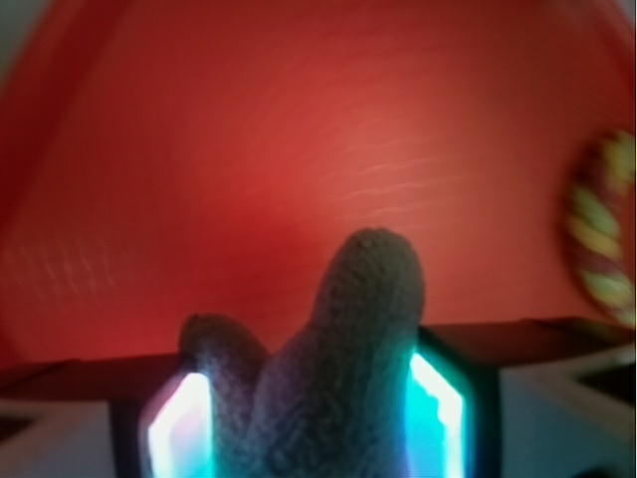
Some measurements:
Is the point at (563, 175) less than 10 inches from the camera? True or false?
Answer: True.
distance camera the point at (530, 94)
Use inches.
Answer: 5 inches.
Depth to the point at (565, 253), please. Use inches.
Answer: 6 inches.
What distance separates the point at (572, 189) from the camera (inches)?
Answer: 6 inches.
the point at (398, 204) further than 10 inches from cam
True or false?
Answer: False.
Looking at this photo, what's the depth of the point at (469, 267) (inches)?
Answer: 6 inches.
